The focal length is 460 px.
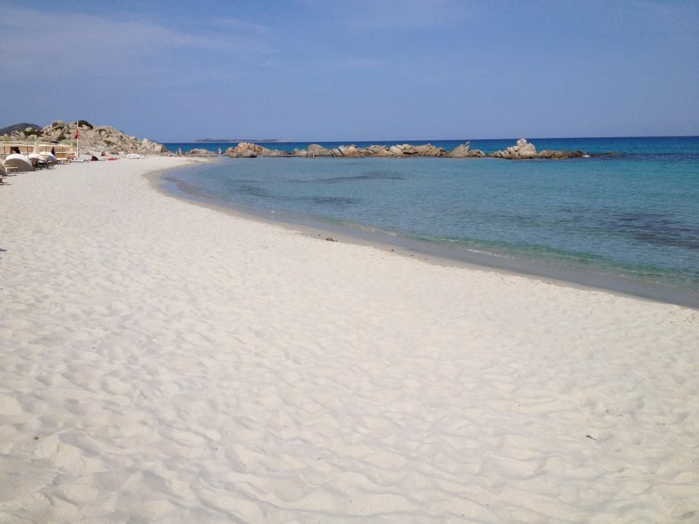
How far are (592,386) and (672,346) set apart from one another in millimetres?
2200

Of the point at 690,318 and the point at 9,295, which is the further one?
the point at 690,318

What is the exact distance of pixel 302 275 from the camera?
9203 millimetres

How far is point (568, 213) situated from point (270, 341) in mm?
17473

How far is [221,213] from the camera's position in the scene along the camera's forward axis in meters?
17.0

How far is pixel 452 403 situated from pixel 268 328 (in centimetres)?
273

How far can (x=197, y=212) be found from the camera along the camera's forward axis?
16484 millimetres

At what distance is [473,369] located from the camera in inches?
220

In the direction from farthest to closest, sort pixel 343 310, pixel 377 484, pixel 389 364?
pixel 343 310, pixel 389 364, pixel 377 484

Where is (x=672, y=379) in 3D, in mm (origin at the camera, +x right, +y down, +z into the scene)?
(3971, 1438, 5613)

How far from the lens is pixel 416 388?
509 cm

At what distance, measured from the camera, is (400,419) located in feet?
14.8

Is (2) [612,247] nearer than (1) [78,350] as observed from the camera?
No

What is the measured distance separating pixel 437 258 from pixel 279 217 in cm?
857

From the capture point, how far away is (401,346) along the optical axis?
6.15 m

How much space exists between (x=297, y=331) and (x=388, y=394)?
1859 millimetres

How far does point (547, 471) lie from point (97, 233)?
36.0 feet

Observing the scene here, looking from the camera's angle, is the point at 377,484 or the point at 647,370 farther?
the point at 647,370

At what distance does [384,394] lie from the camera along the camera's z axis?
495 centimetres

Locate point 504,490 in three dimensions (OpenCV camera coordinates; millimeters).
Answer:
(1232, 1819, 3641)

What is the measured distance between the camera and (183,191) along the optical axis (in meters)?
26.2

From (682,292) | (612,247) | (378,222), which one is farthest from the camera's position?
(378,222)

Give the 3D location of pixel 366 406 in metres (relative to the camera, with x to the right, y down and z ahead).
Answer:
(0.18, 1.48, 4.68)
